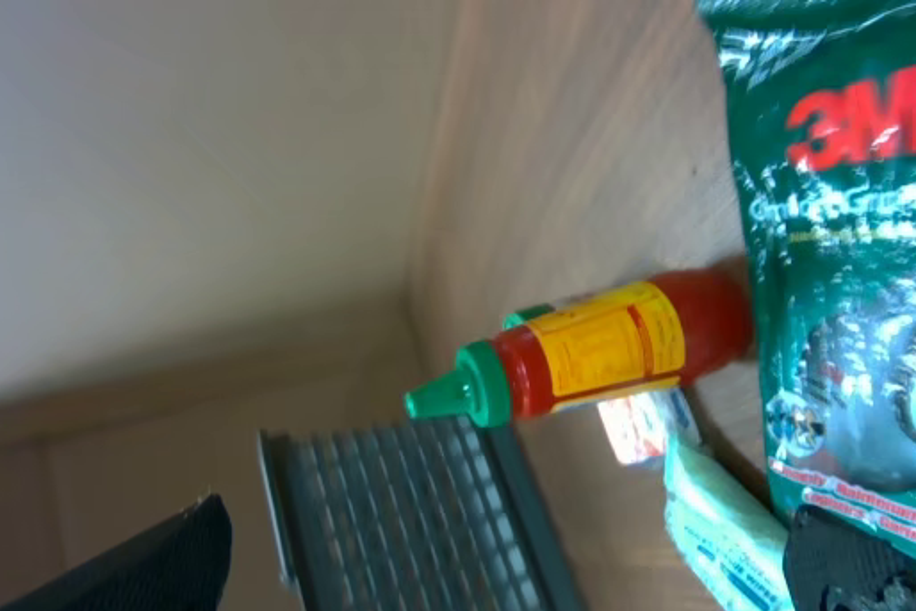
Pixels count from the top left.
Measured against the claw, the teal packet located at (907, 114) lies right.
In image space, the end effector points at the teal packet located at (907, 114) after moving up.
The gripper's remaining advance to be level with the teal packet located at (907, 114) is 13.8 centimetres.
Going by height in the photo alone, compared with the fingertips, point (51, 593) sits lower.
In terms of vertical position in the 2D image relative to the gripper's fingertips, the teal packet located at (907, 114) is further up.
